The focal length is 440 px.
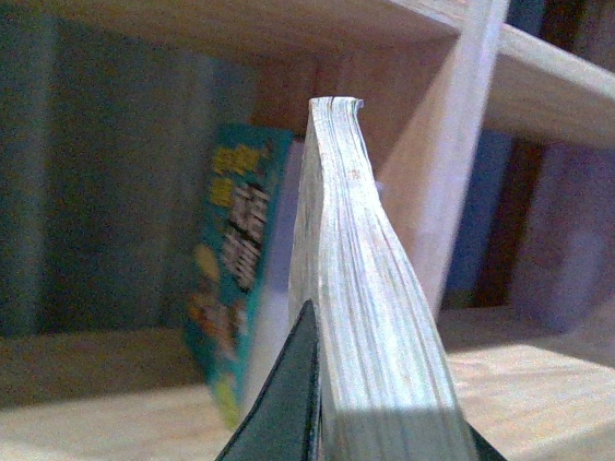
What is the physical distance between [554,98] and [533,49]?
0.402 ft

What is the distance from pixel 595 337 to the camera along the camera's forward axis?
69.9 centimetres

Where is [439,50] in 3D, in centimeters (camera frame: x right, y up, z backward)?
(8.0, 10.9, -26.4)

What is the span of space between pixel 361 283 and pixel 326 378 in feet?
0.06

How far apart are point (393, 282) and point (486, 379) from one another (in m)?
0.54

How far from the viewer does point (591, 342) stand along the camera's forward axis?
2.305ft

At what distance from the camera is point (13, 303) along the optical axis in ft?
1.65

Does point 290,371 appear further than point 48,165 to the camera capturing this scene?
No

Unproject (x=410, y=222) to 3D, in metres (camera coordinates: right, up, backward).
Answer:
(0.065, 0.005, -0.276)

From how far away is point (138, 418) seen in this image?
365 millimetres

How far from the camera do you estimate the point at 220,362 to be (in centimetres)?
40.1

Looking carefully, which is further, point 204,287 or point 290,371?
point 204,287

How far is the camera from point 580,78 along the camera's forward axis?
0.34 meters

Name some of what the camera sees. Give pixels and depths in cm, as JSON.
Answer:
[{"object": "teal-covered book", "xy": [234, 286], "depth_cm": 38.7}]

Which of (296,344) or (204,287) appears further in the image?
(204,287)

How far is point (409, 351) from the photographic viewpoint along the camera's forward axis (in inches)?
2.75

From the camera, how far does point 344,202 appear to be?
9.4 centimetres

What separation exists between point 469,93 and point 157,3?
211 mm
